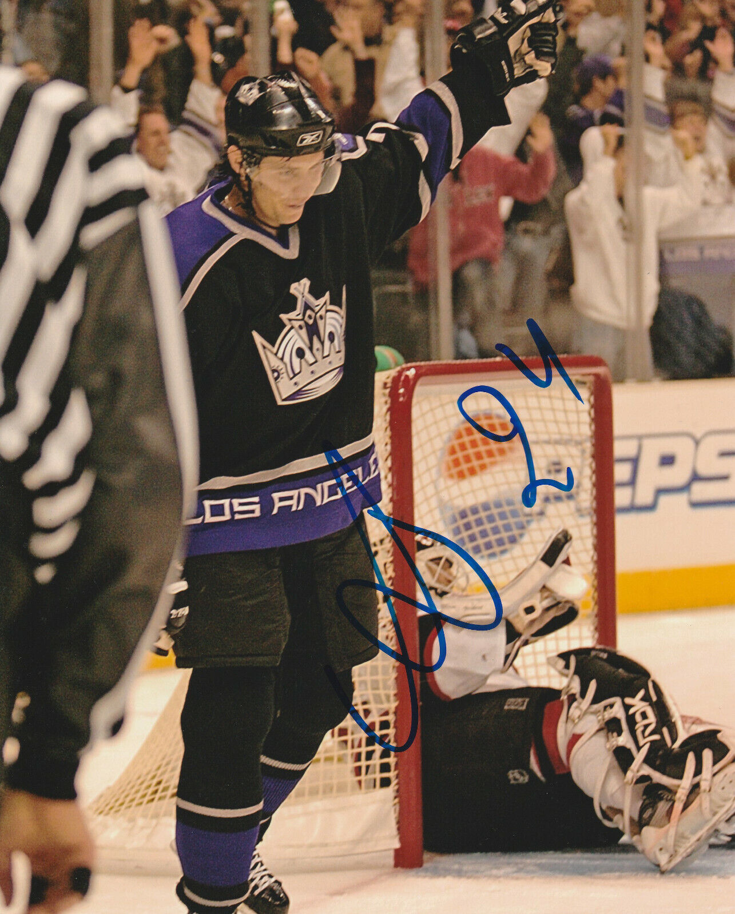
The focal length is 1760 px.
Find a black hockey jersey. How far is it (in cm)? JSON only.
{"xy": [306, 328], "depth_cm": 357.0}
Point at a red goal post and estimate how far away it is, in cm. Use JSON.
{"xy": [405, 513], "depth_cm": 433.9}
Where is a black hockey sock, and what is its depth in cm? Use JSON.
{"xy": [297, 733], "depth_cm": 385.6}
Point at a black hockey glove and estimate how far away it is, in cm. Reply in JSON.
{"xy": [174, 617], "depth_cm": 346.9}
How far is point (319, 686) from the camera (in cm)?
377.7
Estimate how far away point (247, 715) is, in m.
3.540
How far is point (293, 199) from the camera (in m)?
3.508
